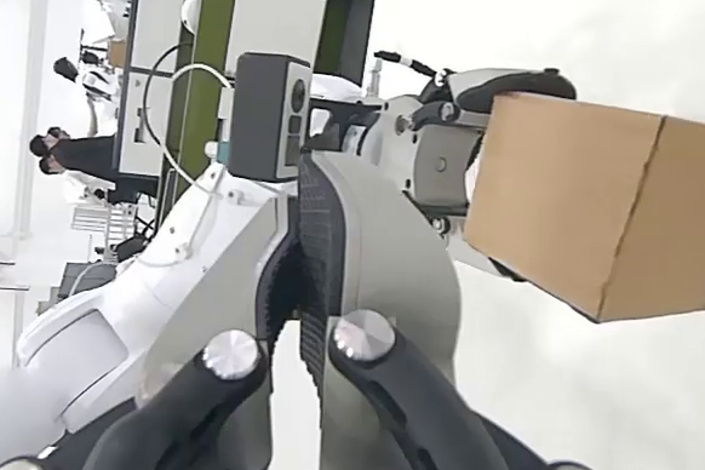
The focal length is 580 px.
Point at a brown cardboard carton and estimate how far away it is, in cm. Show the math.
Location: (615, 210)
Edge pixels: (586, 314), (633, 112)
Size in pixels = √((633 − 586)² + (314 − 112)²) = 207 px
Physical size ≈ 8.0 cm
Distance from the camera = focal length × physical size ÷ size in pixels = 580 × 8.0 ÷ 207 = 22.4 cm
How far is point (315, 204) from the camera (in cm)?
11.5
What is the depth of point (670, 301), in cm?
23.8
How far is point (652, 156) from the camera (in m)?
0.205
